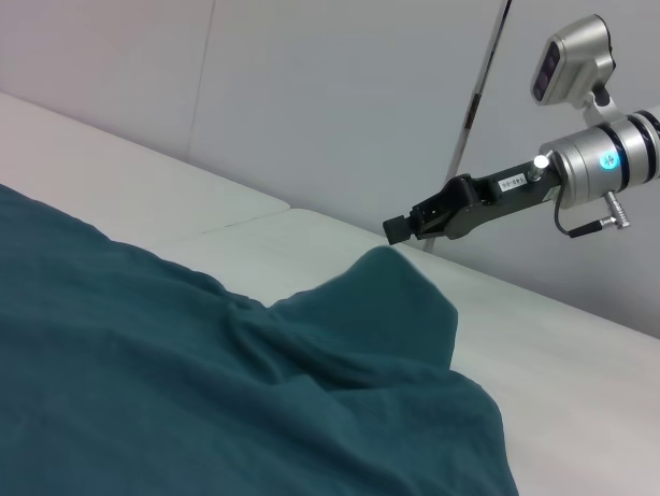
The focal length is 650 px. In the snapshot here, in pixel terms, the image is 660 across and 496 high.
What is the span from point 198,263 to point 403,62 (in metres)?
0.39

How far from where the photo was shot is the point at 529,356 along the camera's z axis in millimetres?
593

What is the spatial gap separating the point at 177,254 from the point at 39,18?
2.012 ft

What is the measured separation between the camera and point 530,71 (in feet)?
2.50

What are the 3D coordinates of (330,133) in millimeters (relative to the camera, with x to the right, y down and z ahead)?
(1, -151, 866)

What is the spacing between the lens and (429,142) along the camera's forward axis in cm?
82.1

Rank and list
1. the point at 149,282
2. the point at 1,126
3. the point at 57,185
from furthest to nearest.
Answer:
the point at 1,126
the point at 57,185
the point at 149,282

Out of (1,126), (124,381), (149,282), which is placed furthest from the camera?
(1,126)

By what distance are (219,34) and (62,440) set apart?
0.69 m

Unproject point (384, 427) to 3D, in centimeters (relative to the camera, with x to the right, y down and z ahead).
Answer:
(3.4, 11.1, 40.7)

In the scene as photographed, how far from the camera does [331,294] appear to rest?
52.3 cm

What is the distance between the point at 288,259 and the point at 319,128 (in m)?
0.26

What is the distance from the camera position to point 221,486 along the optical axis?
333mm

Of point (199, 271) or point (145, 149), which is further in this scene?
point (145, 149)

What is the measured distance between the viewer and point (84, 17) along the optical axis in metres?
0.98

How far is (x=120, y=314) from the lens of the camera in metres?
0.46

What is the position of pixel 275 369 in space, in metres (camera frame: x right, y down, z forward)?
(-0.036, 0.081, 0.437)

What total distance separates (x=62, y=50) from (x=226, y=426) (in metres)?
0.82

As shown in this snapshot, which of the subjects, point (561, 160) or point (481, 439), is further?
point (561, 160)

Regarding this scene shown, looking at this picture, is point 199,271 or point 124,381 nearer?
point 124,381

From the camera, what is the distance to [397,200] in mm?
850

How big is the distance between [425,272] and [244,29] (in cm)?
41.5

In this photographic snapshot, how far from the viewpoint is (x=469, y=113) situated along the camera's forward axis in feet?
2.62
